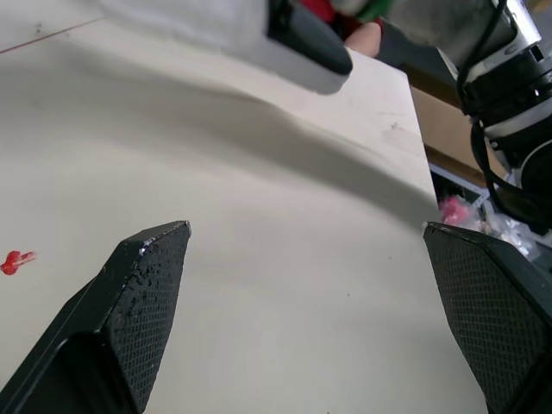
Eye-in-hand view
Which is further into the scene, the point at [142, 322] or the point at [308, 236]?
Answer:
The point at [308, 236].
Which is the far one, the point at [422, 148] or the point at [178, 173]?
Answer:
The point at [422, 148].
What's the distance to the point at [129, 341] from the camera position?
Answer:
0.063 meters.
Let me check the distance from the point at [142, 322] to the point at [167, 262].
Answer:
0.017 meters.
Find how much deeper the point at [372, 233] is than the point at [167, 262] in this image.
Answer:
0.172 meters.
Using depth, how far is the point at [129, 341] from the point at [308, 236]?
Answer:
0.170 meters.
